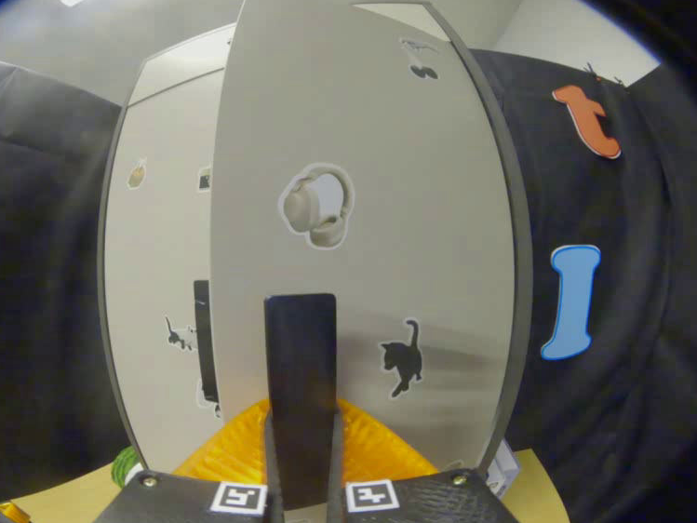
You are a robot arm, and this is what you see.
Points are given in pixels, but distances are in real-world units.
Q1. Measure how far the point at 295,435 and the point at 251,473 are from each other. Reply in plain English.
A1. The distance separating the point at 295,435 and the point at 251,473 is roughly 0.047 meters.

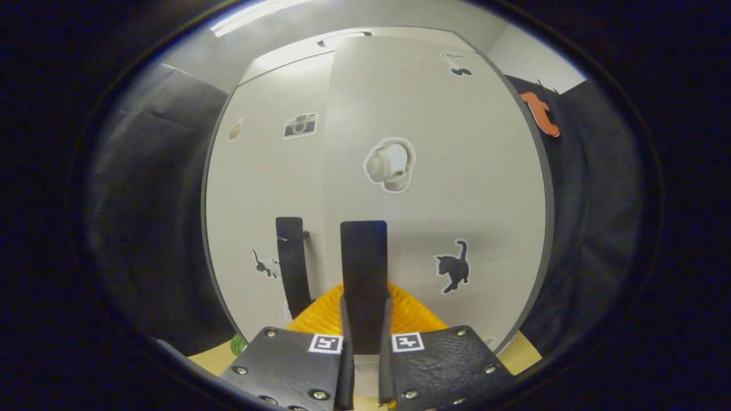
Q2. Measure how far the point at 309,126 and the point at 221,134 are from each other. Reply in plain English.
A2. The distance separating the point at 309,126 and the point at 221,134 is roughly 0.184 meters.

